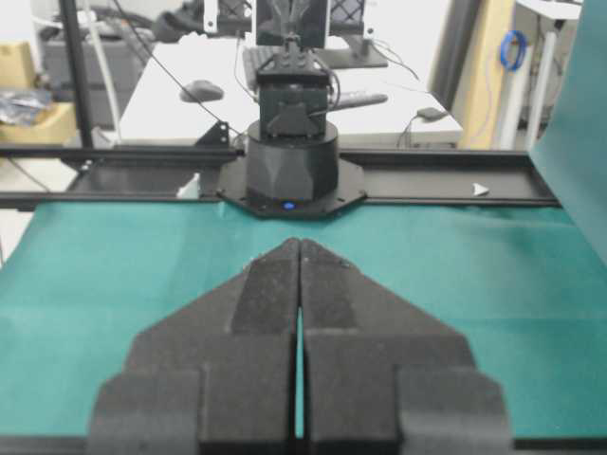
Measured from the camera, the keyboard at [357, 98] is 1195 mm away.
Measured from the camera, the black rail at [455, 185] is 883 mm away.
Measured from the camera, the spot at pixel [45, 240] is 728 mm away.
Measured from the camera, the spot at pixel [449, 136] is 1100 mm away.
